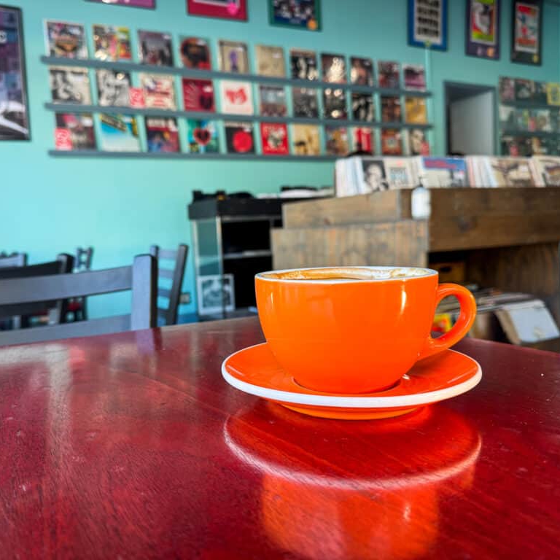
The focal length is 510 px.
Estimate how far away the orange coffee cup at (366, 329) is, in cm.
35.2
